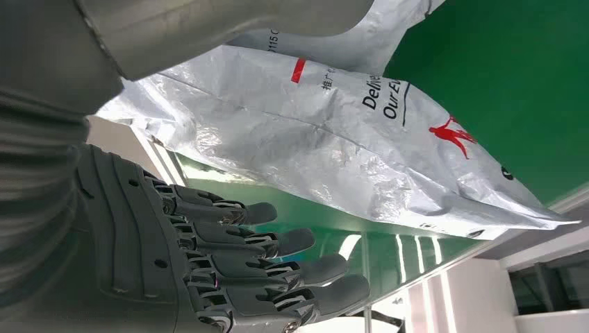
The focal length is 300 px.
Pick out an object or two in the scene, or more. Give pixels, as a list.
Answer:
- white printed parcel (333, 146)

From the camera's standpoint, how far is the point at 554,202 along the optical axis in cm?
61.7
